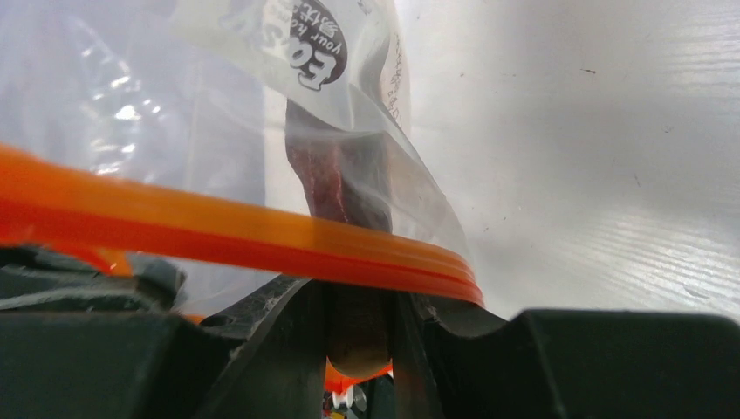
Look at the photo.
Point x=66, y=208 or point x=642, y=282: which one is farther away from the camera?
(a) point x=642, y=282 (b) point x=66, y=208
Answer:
a
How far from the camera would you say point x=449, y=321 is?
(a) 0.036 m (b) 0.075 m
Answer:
b
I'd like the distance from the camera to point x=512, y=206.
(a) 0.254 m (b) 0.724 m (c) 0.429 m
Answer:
a
